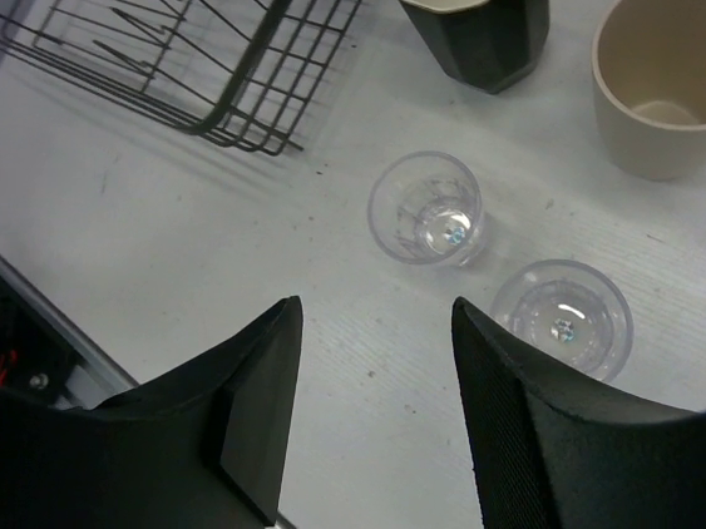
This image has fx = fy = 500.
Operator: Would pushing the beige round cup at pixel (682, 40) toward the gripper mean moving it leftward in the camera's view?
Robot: yes
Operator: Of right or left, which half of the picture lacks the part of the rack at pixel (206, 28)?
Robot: right
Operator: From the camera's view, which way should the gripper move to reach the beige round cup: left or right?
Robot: right
